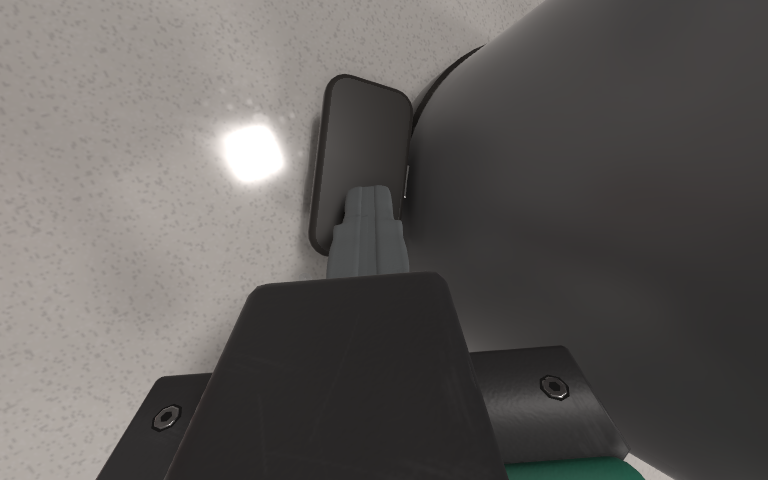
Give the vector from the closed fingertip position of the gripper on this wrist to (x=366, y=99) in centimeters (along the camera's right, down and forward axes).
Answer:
(-0.2, -5.3, 0.2)

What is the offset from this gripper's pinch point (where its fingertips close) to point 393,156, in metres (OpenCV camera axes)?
(0.013, -0.025, 0.009)

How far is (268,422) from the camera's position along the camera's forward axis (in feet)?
0.106

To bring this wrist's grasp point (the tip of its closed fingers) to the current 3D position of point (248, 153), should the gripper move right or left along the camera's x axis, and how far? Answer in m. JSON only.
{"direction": "left", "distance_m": 0.070}

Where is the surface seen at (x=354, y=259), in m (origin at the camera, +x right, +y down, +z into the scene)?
(-0.010, 0.007, 0.109)

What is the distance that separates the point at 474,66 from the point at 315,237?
4.60 inches

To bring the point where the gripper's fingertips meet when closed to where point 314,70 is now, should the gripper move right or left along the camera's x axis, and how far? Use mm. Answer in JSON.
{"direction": "left", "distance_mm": 35}

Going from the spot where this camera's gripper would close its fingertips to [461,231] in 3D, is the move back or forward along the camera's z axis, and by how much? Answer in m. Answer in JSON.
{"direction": "back", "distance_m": 0.026}

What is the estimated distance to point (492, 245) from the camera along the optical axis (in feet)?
0.409

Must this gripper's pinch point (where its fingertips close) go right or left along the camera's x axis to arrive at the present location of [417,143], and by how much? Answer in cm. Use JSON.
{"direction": "right", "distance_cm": 2.7}

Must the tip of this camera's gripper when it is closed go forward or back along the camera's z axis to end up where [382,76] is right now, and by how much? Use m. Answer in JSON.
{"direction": "forward", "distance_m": 0.048}

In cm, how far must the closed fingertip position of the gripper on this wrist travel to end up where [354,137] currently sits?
3.4

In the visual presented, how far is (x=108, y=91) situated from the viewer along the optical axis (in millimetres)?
159

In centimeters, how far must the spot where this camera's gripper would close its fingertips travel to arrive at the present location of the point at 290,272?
7.0

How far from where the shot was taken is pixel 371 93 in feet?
0.558

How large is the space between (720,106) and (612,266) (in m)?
0.040

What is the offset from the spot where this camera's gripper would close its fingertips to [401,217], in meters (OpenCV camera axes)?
(0.017, 0.007, 0.014)

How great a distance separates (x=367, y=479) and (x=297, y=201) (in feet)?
0.598

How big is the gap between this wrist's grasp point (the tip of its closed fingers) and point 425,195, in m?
0.029

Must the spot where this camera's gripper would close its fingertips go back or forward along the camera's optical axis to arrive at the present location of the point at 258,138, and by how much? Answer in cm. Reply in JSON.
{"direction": "forward", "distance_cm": 2.0}
